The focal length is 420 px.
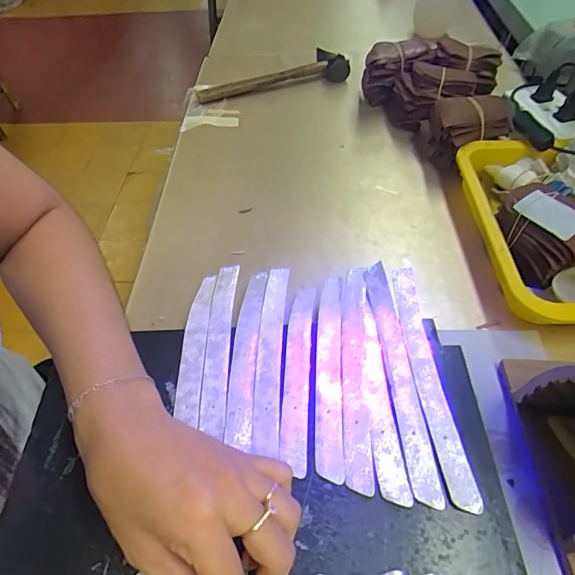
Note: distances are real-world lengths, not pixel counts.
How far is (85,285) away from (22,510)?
0.487 feet

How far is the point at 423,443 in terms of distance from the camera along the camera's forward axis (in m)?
0.280

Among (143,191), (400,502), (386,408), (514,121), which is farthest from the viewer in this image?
(143,191)

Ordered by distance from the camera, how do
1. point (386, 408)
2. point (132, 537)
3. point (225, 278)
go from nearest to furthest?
point (132, 537) → point (386, 408) → point (225, 278)

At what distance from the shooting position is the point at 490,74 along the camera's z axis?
57.7 cm

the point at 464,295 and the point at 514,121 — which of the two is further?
the point at 514,121

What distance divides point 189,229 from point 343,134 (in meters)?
0.266

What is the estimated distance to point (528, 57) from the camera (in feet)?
2.219

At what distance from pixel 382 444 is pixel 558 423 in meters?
0.144

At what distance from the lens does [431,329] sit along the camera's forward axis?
340 mm

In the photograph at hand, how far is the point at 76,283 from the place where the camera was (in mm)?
299

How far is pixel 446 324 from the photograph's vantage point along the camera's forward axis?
1.290 ft

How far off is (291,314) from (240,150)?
0.329 meters

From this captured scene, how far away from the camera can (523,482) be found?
307 millimetres

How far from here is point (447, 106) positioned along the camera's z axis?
20.37 inches

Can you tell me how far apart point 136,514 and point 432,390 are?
0.207 meters

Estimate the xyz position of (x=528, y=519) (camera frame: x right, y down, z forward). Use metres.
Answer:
(0.167, 0.161, 0.293)

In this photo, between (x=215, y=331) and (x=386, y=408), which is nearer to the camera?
(x=386, y=408)

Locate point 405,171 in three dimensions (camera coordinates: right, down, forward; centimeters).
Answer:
(14.8, -14.5, 53.3)

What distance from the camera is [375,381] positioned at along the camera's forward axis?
308 millimetres

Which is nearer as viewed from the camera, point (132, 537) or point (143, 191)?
point (132, 537)

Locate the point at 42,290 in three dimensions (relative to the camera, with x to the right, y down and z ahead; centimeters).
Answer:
(-17.0, 0.2, 29.1)

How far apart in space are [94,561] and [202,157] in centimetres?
48.4
